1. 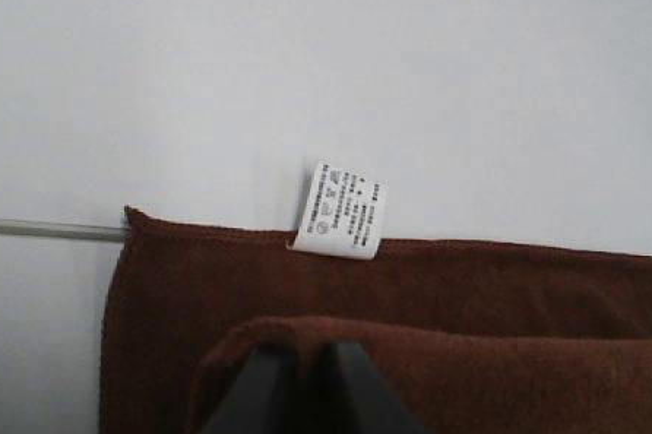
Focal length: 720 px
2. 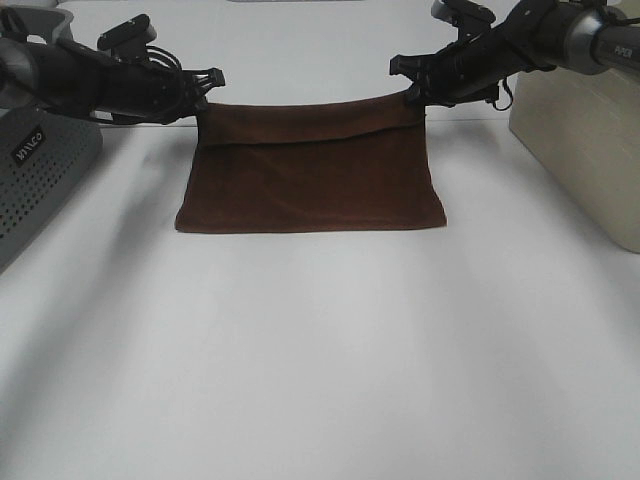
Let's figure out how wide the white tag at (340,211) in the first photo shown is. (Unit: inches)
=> 1.0
